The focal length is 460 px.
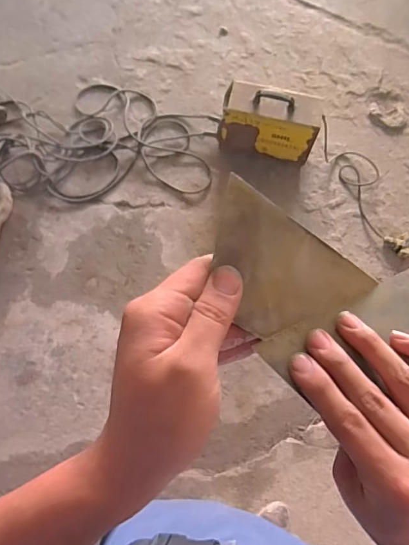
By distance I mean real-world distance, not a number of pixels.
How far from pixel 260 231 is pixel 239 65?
2.10m

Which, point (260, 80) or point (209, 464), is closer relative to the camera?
point (209, 464)

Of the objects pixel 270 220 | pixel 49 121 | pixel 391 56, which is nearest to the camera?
pixel 270 220

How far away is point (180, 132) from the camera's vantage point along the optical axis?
1990mm

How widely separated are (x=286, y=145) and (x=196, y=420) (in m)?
1.76

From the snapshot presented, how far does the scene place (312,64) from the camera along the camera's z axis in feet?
7.22

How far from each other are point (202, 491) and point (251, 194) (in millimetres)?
1432

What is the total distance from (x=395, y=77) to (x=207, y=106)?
93.9 centimetres

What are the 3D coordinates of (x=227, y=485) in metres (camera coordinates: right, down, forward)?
(0.077, 0.710, 1.483)

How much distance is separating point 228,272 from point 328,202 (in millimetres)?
1751

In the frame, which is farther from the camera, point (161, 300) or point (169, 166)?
point (169, 166)

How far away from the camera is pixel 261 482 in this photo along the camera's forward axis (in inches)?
57.67

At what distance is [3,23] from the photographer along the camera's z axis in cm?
225.5

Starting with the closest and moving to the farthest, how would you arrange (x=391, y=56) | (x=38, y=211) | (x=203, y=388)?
(x=203, y=388)
(x=38, y=211)
(x=391, y=56)

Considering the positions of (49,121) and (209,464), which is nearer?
(209,464)

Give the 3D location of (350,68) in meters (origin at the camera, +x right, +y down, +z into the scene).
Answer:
(0.696, -0.972, 2.204)

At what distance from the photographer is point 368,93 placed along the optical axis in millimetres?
2152

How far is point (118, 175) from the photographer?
1902mm

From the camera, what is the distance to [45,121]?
2026 mm

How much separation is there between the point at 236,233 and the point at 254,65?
2115 mm

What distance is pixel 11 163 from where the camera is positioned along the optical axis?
188.2 centimetres

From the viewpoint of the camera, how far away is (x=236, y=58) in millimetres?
2168

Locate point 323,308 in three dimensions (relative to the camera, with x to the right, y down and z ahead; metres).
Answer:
(0.079, 0.024, 0.297)
